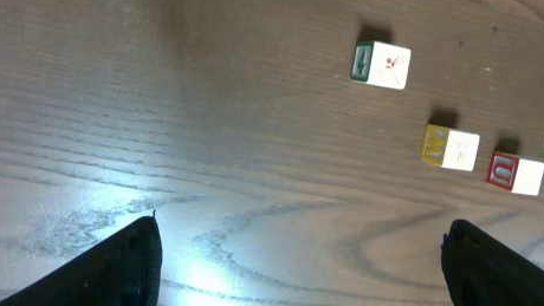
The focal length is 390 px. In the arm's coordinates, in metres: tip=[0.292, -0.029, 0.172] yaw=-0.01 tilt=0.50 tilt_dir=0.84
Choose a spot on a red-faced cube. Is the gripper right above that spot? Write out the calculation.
Red-faced cube: at (517, 173)
Spot straight below the gripper: (212, 129)
Error right in the image ≈ 0.245 m
Error up in the image ≈ -0.042 m
Image right, in the arm's axes = (cos(yaw), sin(yaw)) = (cos(-0.01), sin(-0.01)) = (1.000, -0.010)
Image up, in the arm's axes = (-sin(yaw), cos(yaw)) = (0.010, 1.000)
Move = error right × image right + error up × image up = 0.245 × (1.000, -0.010) + (-0.042) × (0.010, 1.000) = (0.245, -0.044) m
New position = tip + move = (0.292, -0.029) + (0.245, -0.044) = (0.537, -0.073) m
Distance to move = √(0.245² + (-0.044)²) = 0.249 m
Lined up (within 0.02 m)? 0.249 ≥ 0.02, so no
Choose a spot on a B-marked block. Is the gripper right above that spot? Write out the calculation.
B-marked block: at (451, 144)
Spot straight below the gripper: (212, 129)
Error right in the image ≈ 0.176 m
Error up in the image ≈ -0.014 m
Image right, in the arm's axes = (cos(yaw), sin(yaw)) = (cos(-0.01), sin(-0.01)) = (1.000, -0.010)
Image up, in the arm's axes = (-sin(yaw), cos(yaw)) = (0.010, 1.000)
Move = error right × image right + error up × image up = 0.176 × (1.000, -0.010) + (-0.014) × (0.010, 1.000) = (0.176, -0.016) m
New position = tip + move = (0.292, -0.029) + (0.176, -0.016) = (0.468, -0.045) m
Distance to move = √(0.176² + (-0.016)²) = 0.177 m
Lined up (within 0.02 m)? 0.177 ≥ 0.02, so no
